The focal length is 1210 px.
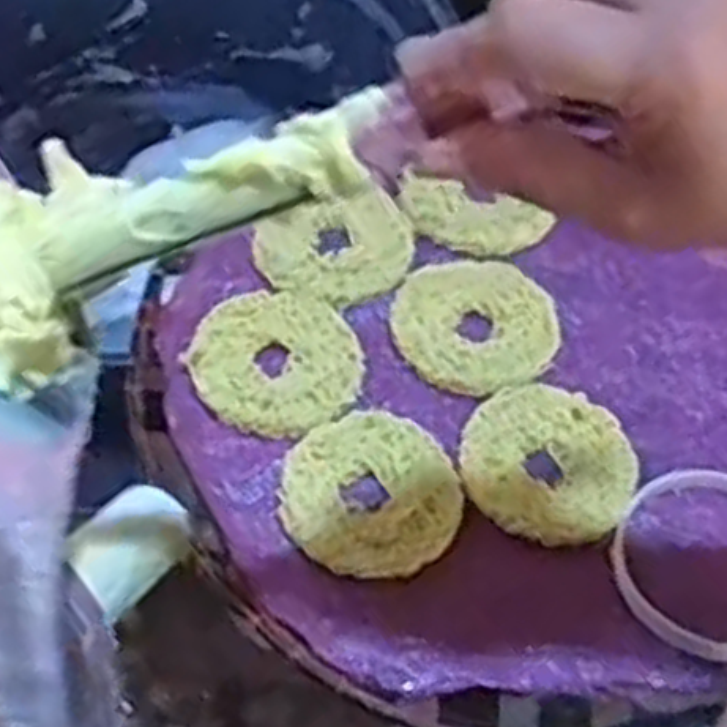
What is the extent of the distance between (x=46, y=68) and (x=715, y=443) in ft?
2.007

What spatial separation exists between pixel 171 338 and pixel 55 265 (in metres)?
0.279

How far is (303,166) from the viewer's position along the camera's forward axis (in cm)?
31.3

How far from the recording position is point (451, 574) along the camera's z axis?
51.9cm

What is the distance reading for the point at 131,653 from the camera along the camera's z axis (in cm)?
70.7

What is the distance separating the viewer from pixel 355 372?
0.578m

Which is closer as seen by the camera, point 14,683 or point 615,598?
point 14,683

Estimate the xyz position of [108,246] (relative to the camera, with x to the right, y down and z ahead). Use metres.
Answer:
(-0.065, -0.030, 0.310)

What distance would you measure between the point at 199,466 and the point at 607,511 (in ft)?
0.603

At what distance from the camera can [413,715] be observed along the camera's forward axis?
0.471 metres

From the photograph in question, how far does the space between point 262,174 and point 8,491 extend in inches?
4.00

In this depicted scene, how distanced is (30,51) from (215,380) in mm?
473

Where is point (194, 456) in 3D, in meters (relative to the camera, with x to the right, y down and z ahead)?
(-0.077, 0.042, 0.544)

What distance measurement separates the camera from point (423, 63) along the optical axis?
30.8 cm

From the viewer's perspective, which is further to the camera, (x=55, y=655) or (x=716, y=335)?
(x=716, y=335)

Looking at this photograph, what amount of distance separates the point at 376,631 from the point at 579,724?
9.1 centimetres

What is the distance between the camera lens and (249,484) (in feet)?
1.764

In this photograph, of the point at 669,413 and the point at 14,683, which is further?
the point at 669,413

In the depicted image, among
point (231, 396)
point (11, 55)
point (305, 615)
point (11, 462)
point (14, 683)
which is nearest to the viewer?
point (14, 683)

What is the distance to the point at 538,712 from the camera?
1.569 feet

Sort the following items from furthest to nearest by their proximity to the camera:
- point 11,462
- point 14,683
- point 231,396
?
1. point 231,396
2. point 11,462
3. point 14,683

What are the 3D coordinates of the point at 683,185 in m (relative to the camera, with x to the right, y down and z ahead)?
(0.079, -0.043, 0.301)

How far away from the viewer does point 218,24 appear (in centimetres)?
93.2
